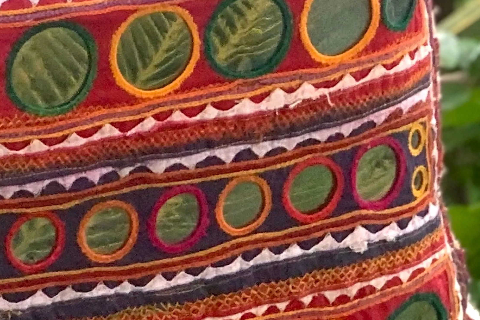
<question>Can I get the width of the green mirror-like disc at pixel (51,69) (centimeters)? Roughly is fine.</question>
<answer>~6 cm</answer>
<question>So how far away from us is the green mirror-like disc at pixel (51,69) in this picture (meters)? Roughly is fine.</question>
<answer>~0.88 m</answer>
